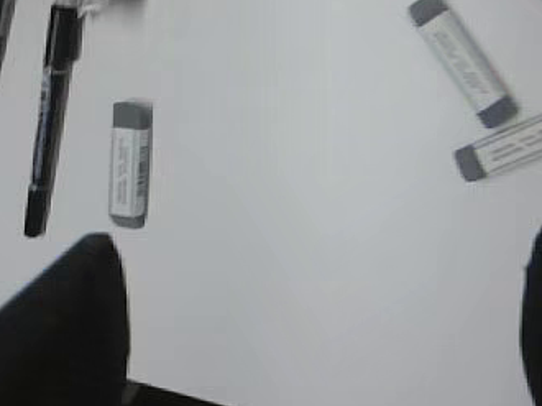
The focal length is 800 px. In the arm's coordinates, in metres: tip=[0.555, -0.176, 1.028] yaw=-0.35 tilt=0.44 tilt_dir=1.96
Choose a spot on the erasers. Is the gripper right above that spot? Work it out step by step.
Erasers: pixel (465, 58)
Going straight down, the gripper lands at: (484, 122)
Gap right in the picture ≈ -0.009 m
Gap up in the picture ≈ 0.028 m
Picture right, in the arm's axes = (cos(yaw), sin(yaw)) = (cos(-0.35), sin(-0.35)) = (0.939, -0.343)
Picture up, in the arm's axes = (-sin(yaw), cos(yaw)) = (0.343, 0.939)
Move = gap right × picture right + gap up × picture up = -0.009 × (0.939, -0.343) + 0.028 × (0.343, 0.939) = (0.001, 0.029) m
Goal = tip + move = (0.555, -0.176) + (0.001, 0.029) = (0.556, -0.147) m
Distance to move = √(0.001² + 0.029²) = 0.029 m
Lined up (within 0.02 m)? 0.029 ≥ 0.02, so no
